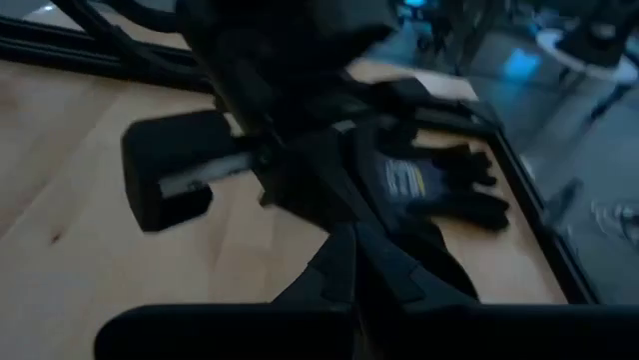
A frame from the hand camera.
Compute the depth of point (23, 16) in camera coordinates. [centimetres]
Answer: 45.1 centimetres.
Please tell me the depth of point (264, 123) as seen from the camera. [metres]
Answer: 0.161 metres.
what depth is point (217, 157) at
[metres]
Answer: 0.139 metres.
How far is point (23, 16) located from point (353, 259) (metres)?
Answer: 0.619 metres.
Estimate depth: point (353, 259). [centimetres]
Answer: 7.7 centimetres.
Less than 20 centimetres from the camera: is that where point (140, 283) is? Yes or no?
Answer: No.
